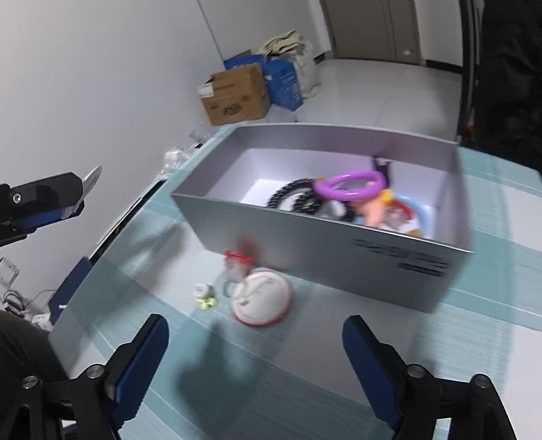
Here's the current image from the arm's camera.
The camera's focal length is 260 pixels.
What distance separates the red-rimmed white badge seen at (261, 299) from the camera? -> 16.1 centimeters
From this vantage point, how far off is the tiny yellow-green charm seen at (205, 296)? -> 16.6 centimeters
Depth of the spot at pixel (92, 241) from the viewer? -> 83.2 centimeters
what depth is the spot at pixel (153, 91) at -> 89.5 centimeters
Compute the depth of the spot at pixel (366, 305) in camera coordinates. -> 14.2 centimeters
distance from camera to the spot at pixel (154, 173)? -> 101.9 centimeters
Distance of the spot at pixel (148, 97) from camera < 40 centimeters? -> no
